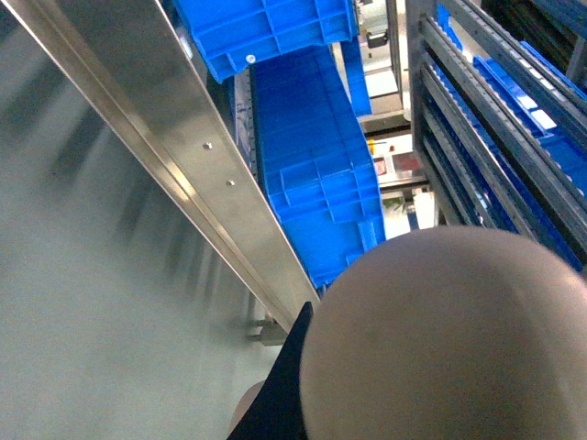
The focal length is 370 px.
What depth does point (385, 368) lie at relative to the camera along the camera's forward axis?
66 mm

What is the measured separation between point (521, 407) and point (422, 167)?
1547mm

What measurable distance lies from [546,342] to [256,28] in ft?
1.284

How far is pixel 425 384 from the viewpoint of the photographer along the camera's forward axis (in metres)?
0.063

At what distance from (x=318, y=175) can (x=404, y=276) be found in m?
0.448

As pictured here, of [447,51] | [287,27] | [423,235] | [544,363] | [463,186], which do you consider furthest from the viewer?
[463,186]

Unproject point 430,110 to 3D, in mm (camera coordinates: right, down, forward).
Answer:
(470, -439, 1340)

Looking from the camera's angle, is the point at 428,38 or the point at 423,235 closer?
the point at 423,235

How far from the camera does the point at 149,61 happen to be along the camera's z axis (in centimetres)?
29.7

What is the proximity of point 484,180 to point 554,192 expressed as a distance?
0.376 metres

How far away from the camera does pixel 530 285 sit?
2.61 inches

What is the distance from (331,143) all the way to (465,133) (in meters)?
0.756

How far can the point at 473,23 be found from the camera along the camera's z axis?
0.825 m

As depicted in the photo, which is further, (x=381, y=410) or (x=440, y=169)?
(x=440, y=169)

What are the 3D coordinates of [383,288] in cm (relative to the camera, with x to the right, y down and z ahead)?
(1.6, 1.1, 7.2)

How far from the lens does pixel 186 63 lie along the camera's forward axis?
302mm

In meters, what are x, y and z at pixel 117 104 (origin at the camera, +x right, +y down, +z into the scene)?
(-0.164, -0.113, 0.326)

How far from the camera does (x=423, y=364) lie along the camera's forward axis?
64mm

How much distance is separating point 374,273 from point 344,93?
1.899ft

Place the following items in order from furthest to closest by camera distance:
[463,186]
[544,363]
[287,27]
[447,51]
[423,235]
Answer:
[463,186]
[447,51]
[287,27]
[423,235]
[544,363]

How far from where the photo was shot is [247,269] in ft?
1.876

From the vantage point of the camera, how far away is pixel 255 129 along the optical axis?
0.600 meters

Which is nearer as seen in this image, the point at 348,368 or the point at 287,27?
the point at 348,368
